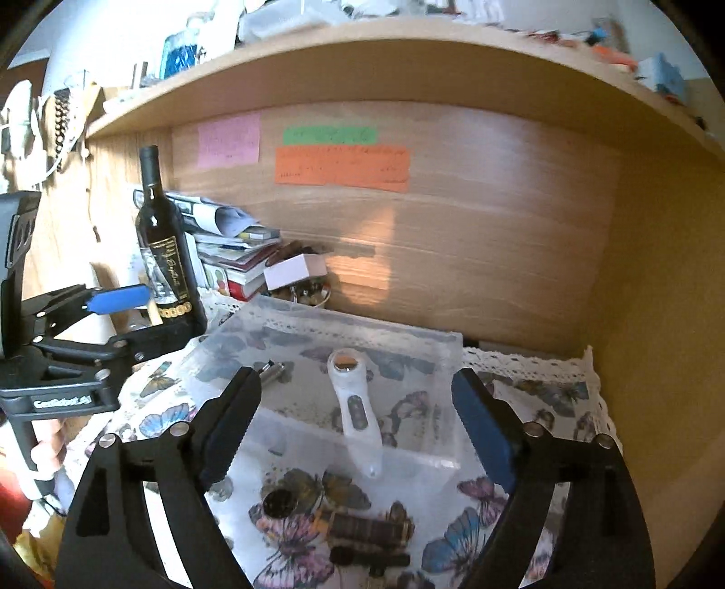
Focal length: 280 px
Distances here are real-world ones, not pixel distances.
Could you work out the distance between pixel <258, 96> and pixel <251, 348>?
about 32.5 centimetres
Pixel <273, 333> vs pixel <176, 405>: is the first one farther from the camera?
yes
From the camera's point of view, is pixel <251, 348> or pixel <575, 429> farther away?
pixel <251, 348>
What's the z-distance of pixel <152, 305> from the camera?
about 37.2 centimetres
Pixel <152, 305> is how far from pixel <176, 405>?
about 20.9 centimetres
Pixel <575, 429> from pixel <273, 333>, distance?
about 42.1 centimetres
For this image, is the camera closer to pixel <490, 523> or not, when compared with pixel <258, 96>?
yes
